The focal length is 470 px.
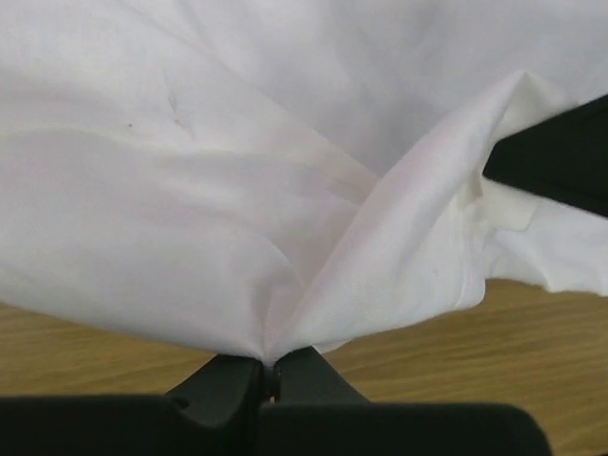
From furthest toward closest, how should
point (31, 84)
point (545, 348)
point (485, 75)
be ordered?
1. point (545, 348)
2. point (485, 75)
3. point (31, 84)

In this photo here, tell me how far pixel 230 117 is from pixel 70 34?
0.226ft

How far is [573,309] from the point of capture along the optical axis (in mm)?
320

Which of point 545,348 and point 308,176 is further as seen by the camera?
point 545,348

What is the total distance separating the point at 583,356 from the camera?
1.105 ft

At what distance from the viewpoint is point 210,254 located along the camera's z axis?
0.199 m

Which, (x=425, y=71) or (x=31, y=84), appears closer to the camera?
(x=31, y=84)

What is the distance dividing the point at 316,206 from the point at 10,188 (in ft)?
0.424

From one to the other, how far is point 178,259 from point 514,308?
0.718 ft

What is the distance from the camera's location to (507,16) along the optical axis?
9.66 inches

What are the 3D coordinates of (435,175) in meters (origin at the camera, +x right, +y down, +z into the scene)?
(0.040, -0.016, 0.148)

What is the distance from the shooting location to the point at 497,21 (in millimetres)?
244

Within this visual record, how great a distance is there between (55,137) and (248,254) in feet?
0.301

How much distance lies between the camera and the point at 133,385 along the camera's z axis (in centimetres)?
23.0

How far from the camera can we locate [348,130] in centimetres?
23.3

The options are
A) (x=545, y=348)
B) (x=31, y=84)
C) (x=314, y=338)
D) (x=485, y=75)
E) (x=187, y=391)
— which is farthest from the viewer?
(x=545, y=348)

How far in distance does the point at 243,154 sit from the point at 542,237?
19.3 cm

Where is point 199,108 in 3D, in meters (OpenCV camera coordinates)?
(-0.045, -0.051, 0.205)

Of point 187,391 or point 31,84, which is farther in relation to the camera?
point 31,84

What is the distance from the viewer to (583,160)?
14.1 cm

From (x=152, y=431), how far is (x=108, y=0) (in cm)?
19.5

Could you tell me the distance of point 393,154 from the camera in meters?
0.244

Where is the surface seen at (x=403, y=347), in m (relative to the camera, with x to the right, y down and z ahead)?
(0.060, 0.072, 0.280)
